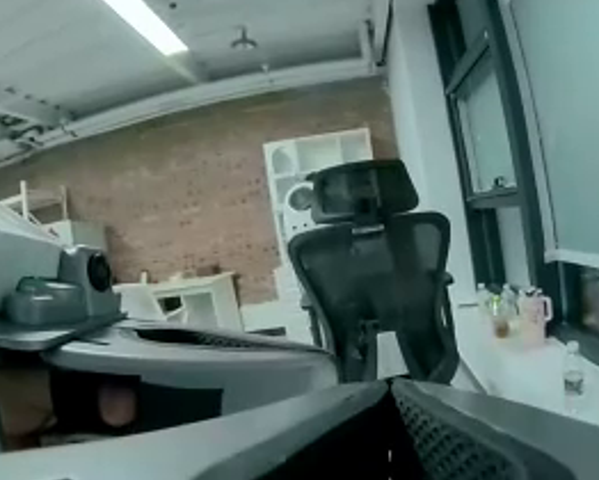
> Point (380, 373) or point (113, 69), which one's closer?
point (380, 373)
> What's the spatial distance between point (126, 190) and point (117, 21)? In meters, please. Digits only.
1.97
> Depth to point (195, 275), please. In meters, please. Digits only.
3.90
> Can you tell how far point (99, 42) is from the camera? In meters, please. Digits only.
2.74
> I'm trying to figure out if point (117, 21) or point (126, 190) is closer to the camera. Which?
point (117, 21)
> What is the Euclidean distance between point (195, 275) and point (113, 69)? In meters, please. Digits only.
2.31
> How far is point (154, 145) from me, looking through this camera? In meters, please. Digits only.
3.94
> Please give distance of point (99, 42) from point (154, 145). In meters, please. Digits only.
1.36
